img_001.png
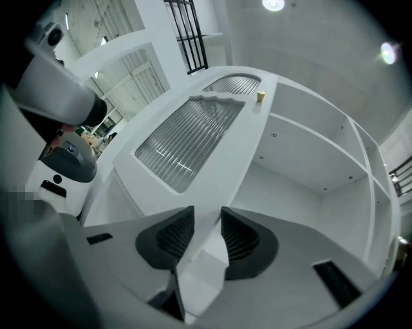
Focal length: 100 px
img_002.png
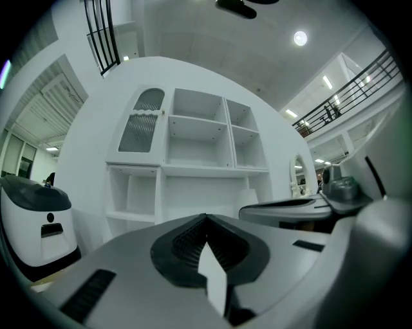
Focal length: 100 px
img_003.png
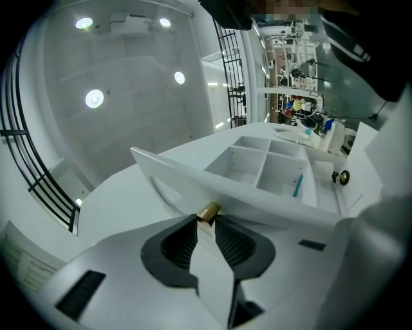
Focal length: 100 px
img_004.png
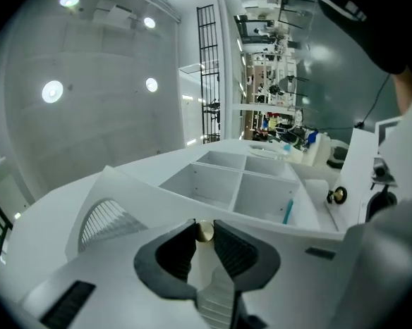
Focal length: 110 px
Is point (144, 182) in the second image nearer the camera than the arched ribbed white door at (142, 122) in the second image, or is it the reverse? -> The arched ribbed white door at (142, 122) in the second image
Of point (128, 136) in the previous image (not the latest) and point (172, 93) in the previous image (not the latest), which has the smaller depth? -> Point (128, 136) in the previous image (not the latest)
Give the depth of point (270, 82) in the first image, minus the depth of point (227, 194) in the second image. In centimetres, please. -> -47.2 cm
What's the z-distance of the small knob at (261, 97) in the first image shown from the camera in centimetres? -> 18.3 cm
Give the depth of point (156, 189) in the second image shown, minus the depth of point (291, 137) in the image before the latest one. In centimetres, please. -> -82.4 cm
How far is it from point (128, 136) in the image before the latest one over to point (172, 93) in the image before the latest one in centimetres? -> 282.8 cm
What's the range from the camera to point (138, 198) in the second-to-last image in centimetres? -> 83.9 cm
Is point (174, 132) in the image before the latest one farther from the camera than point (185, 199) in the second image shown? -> Yes
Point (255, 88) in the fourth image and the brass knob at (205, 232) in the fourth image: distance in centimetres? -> 557.8 cm
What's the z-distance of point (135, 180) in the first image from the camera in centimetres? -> 15.4 cm
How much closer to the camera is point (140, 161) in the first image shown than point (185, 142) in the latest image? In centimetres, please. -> 578.4 cm
